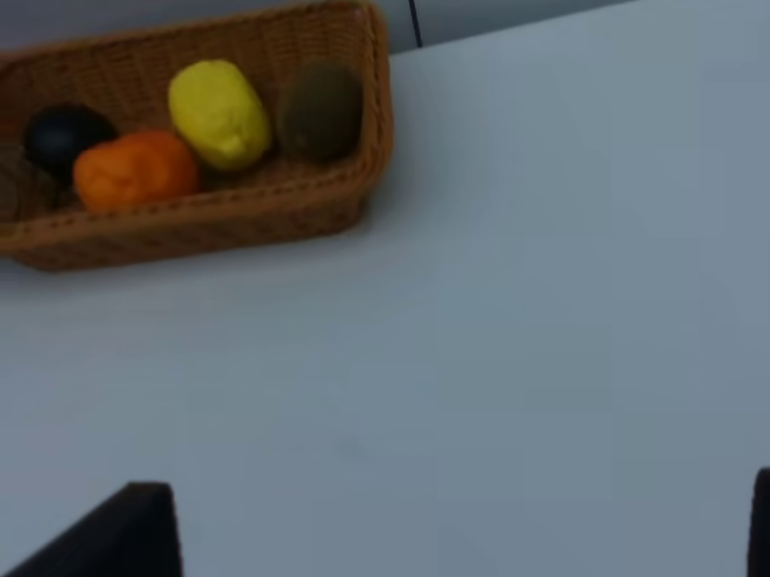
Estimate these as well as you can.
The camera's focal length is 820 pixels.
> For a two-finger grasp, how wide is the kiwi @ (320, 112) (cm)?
5.4 centimetres
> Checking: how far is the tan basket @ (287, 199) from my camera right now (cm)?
47.5 centimetres
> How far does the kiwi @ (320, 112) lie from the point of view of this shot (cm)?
53.8 centimetres
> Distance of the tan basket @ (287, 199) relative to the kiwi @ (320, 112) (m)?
0.091 metres
